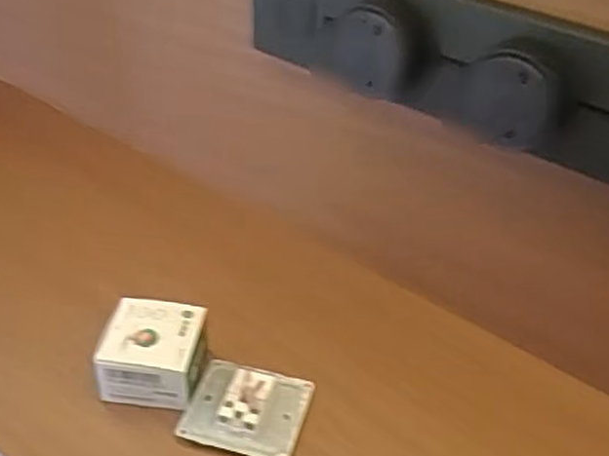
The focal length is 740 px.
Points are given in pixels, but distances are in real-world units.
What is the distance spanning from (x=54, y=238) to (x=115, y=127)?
185 millimetres

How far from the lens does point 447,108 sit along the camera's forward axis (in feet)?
1.727

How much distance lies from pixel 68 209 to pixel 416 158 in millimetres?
352

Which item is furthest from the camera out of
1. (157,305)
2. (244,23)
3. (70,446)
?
(244,23)

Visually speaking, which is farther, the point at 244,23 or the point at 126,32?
the point at 126,32

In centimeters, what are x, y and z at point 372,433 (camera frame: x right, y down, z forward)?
(5.0, 15.1, 53.7)

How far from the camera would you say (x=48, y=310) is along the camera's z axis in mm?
611

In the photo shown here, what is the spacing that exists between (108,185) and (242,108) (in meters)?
0.171

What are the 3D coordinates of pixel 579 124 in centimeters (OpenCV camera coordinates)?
(16.7, -6.2, 47.1)

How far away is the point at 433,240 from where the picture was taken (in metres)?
0.621

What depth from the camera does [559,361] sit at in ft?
1.920

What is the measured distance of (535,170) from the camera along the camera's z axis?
0.518m

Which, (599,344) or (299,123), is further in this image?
(299,123)

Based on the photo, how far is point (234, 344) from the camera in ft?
2.051

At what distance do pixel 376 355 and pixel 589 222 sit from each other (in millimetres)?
189

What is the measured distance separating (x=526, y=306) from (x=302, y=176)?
228 millimetres

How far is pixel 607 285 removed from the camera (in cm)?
53.5

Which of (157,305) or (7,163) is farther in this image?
(7,163)

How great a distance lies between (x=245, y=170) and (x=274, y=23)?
0.600 ft

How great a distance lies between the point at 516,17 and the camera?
470 mm

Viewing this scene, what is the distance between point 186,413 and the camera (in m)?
0.526

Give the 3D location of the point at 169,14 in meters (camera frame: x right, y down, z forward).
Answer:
(-0.122, -0.192, 0.682)

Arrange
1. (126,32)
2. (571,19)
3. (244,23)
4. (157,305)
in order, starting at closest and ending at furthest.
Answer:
(571,19)
(157,305)
(244,23)
(126,32)
